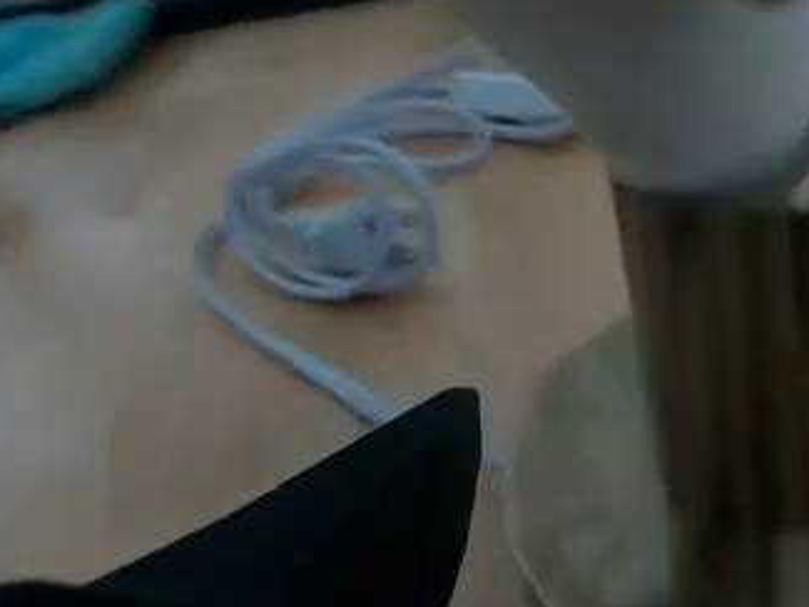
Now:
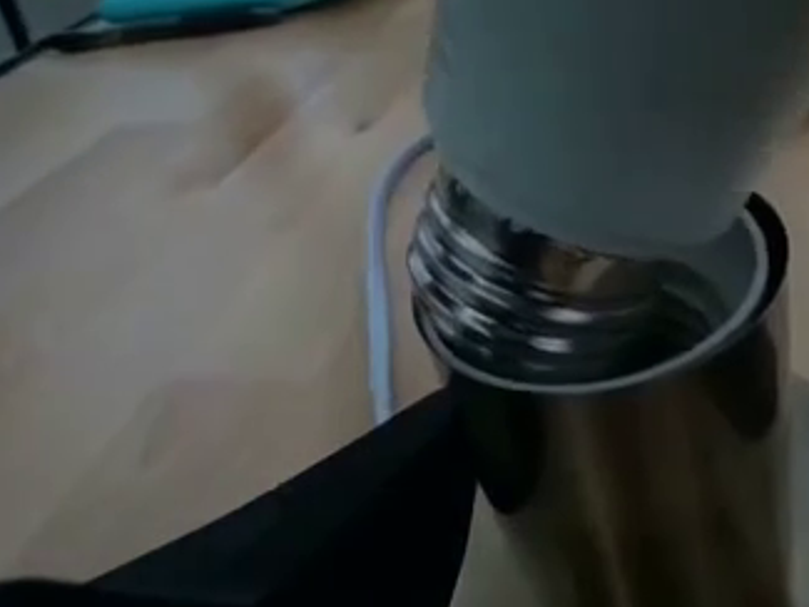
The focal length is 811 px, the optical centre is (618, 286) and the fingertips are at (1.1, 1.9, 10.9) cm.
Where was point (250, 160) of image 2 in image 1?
[7, 262]
